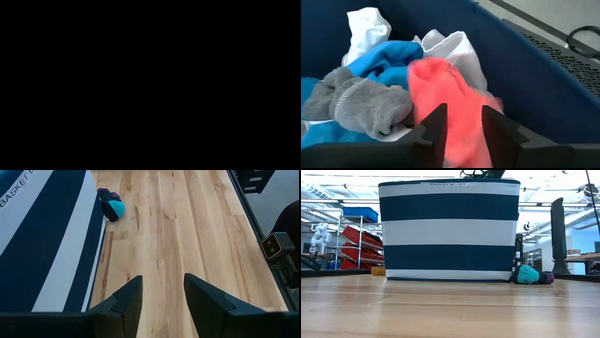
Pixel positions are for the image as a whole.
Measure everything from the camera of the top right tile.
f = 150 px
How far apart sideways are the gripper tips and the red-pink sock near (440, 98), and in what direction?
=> left by 1.9cm
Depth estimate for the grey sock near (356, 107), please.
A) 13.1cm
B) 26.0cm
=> A) 13.1cm
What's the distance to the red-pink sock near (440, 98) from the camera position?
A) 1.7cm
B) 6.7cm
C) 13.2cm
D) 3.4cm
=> C) 13.2cm
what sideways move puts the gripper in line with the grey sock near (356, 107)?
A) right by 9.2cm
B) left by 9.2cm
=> B) left by 9.2cm
